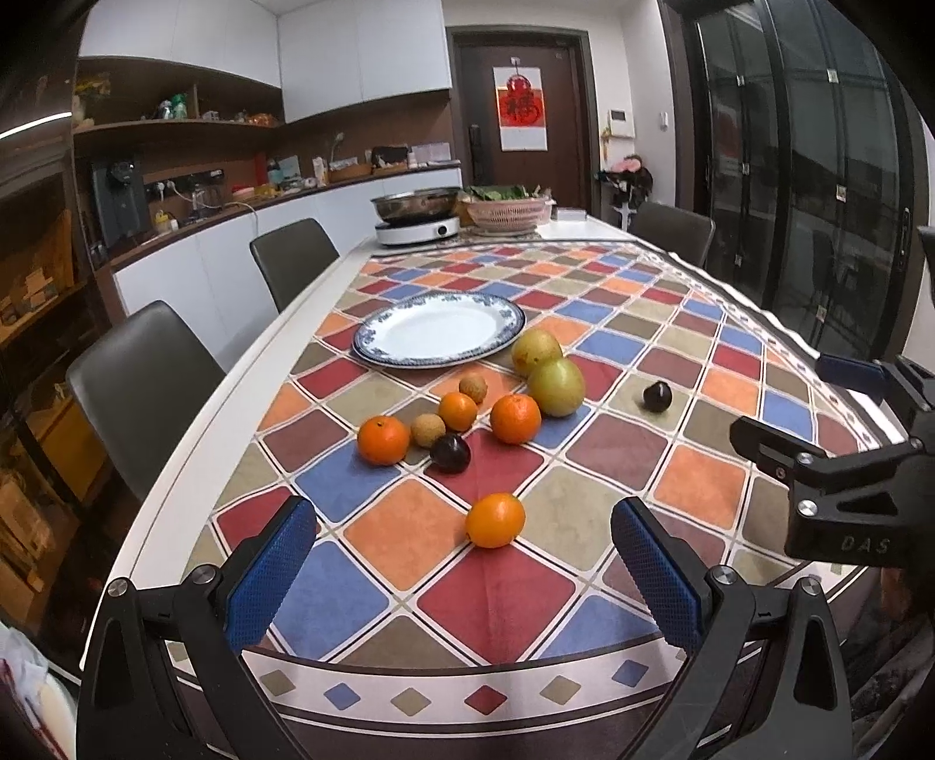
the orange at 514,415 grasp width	4 cm
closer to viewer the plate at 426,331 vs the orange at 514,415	the orange
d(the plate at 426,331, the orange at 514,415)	23 cm
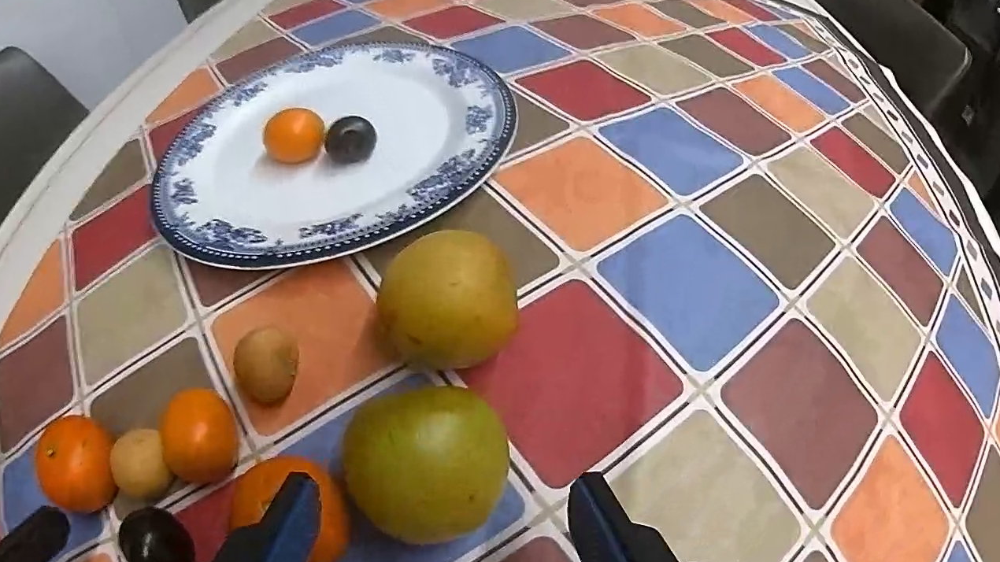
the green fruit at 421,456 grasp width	5 cm
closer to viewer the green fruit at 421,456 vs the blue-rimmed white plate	the green fruit
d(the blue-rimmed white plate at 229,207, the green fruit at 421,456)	19 cm
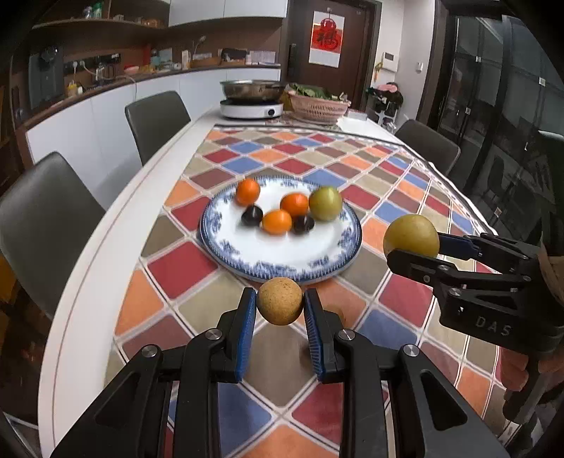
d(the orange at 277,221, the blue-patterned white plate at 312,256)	6 cm
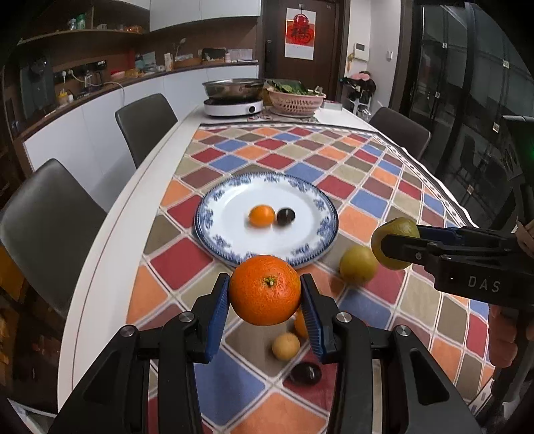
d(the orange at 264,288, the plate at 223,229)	21 cm
